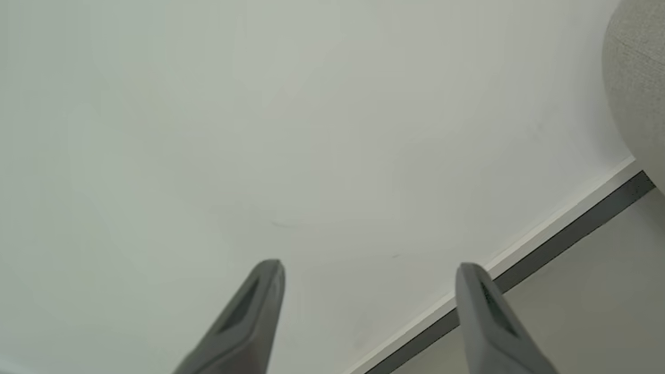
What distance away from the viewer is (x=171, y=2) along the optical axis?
53.5cm

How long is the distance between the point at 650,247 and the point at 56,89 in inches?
31.66

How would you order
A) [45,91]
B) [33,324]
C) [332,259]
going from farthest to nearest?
[33,324], [332,259], [45,91]

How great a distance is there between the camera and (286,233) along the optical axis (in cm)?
67.9

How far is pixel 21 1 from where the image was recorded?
54.4 cm

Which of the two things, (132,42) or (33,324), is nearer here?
(132,42)

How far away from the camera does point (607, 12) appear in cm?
50.3

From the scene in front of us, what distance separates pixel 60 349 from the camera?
0.84 metres

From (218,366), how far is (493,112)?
1.837 ft

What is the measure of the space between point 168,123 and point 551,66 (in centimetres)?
49.2

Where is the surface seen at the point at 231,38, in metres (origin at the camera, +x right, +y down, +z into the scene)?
(-0.117, -0.172, 0.549)

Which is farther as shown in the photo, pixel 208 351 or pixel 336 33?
pixel 336 33

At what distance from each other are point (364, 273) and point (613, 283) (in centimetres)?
37.2

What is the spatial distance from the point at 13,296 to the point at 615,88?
93.5 cm

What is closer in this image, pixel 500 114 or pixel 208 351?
pixel 208 351

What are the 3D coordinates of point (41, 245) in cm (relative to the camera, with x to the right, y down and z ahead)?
(-45.6, 9.3, 71.5)

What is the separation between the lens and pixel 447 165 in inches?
23.99

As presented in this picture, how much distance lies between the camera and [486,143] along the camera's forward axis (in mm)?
592

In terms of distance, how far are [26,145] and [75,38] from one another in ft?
0.58

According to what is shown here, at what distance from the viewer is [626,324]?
0.51 meters

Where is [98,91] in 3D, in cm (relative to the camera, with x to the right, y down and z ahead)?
(-29.1, -11.7, 59.0)

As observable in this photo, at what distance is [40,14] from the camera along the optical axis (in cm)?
55.1

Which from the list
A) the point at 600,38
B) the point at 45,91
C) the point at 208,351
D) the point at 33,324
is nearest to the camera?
the point at 208,351
